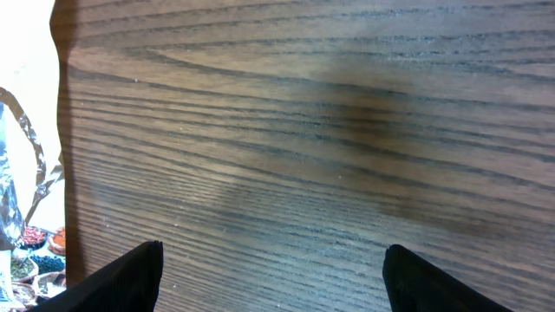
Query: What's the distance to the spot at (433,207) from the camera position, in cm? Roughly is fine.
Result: Somewhere near 11 centimetres.
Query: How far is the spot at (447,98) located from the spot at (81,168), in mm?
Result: I'd say 184 millimetres.
